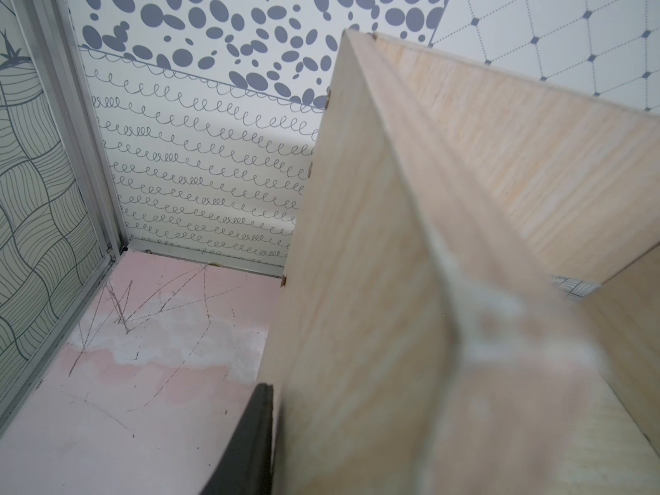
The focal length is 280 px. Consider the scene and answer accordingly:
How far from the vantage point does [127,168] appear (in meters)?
0.375

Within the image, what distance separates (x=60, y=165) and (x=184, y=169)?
0.148 meters

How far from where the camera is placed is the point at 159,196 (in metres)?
0.408

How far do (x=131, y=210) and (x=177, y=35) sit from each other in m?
0.267

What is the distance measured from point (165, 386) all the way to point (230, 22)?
39.2cm

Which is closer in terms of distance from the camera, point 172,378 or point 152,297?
point 172,378

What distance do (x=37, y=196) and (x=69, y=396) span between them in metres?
0.221

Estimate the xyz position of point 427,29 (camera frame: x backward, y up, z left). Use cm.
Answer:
(-29.8, 21.4, -10.0)

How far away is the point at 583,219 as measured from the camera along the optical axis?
14.6 cm

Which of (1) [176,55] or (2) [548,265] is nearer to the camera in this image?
(2) [548,265]

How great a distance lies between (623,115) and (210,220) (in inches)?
17.62

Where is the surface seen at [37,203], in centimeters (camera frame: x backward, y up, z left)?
(-29.5, 4.9, 35.2)

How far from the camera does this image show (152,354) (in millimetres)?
333

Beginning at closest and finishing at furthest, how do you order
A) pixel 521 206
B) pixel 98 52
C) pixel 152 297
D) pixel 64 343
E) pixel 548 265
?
pixel 521 206
pixel 548 265
pixel 98 52
pixel 64 343
pixel 152 297

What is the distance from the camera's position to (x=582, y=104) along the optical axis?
4.37 inches

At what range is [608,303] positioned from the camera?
0.192m

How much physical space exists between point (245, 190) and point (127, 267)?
0.709 ft

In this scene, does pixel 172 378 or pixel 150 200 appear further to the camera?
pixel 150 200

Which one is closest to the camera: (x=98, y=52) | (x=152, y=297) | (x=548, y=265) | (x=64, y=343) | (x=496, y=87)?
(x=496, y=87)

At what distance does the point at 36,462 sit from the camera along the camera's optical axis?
9.47 inches

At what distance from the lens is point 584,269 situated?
0.564 feet

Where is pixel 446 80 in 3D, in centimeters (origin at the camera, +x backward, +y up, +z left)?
(-10.5, 5.7, -4.1)

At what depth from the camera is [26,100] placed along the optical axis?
25.8cm
